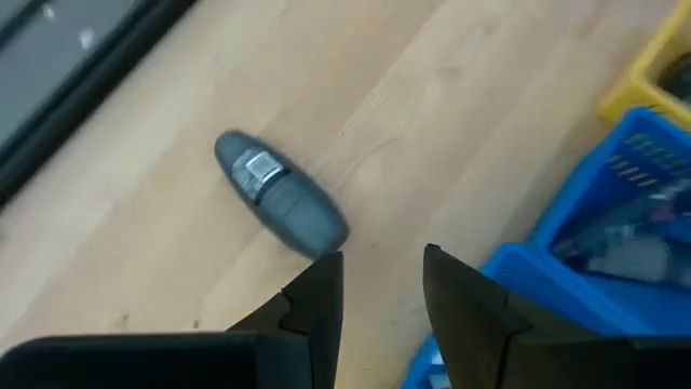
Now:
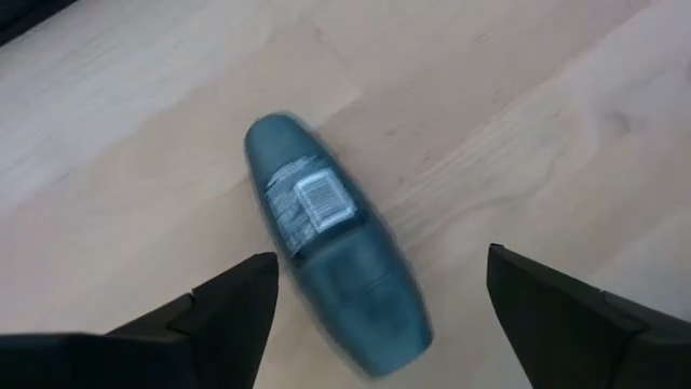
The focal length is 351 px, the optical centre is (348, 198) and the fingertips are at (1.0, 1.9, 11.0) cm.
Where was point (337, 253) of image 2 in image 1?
[274, 191]
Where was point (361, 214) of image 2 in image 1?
[286, 169]
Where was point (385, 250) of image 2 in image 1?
[304, 183]
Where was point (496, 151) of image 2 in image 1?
[374, 116]
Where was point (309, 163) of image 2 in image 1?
[251, 151]
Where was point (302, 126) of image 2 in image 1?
[248, 136]
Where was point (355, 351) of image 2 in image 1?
[301, 244]
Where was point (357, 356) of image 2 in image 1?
[303, 247]
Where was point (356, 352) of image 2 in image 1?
[302, 244]
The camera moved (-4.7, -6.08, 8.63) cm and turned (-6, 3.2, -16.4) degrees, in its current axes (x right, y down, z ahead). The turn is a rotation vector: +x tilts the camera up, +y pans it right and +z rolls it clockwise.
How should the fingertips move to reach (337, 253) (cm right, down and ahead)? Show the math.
Same point in image 1: (274, 191)
Lens distortion: small
Corrected for the turn = (274, 191) rotated by (6, -3.2, 16.4) degrees = (263, 130)
Shift in y = 130 - 253 = -123 px
Pixels from centre = 130 - 198 = -68 px
Depth = (focal length * move down - pixels from centre * move ahead) / shift = (351 * (-6.08) - (-68) * 8.63) / (-123) = (-2134.08 - (-586.84)) / (-123) = -1547.24 / (-123) = 12.6 cm
Right of the camera = (x - centre x) * depth / focal length = (337 - 348) * 12.6 / 351 = -0.4 cm
Down from the camera = (y - centre y) * depth / focal length = (253 - 198) * 12.6 / 351 = 2.0 cm
Offset = (right, down, depth) - fingertips = (-0.4, 2.0, 12.6) - (1.0, 1.9, 11.0) = (-1.4, 0.1, 1.6) cm
Would the fingertips close on that exact spot? maybe
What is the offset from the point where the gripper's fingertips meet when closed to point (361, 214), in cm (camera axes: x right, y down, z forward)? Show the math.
Same point in image 1: (286, 169)
Lens distortion: small
Corrected for the turn = (286, 169) rotated by (6, -3.2, 16.4) degrees = (281, 112)
Shift in y = 112 - 214 = -102 px
Pixels from centre = 112 - 198 = -86 px
Depth = (focal length * move down - pixels from centre * move ahead) / shift = (351 * (-6.08) - (-86) * 8.63) / (-102) = (-2134.08 - (-742.18)) / (-102) = -1391.9 / (-102) = 13.6 cm
Right of the camera = (x - centre x) * depth / focal length = (361 - 348) * 13.6 / 351 = 0.5 cm
Down from the camera = (y - centre y) * depth / focal length = (214 - 198) * 13.6 / 351 = 0.6 cm
Offset = (right, down, depth) - fingertips = (0.5, 0.6, 13.6) - (1.0, 1.9, 11.0) = (-0.5, -1.3, 2.6) cm
Would the fingertips close on that exact spot? no
